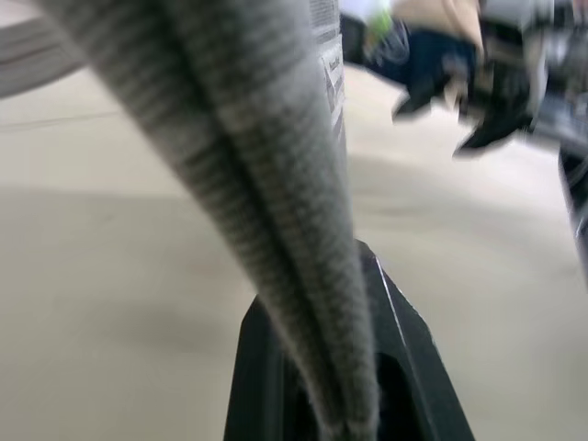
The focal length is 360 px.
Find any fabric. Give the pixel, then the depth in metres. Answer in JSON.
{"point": [277, 184], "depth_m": 0.05}

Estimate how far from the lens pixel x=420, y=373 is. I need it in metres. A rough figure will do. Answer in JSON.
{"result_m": 0.06}

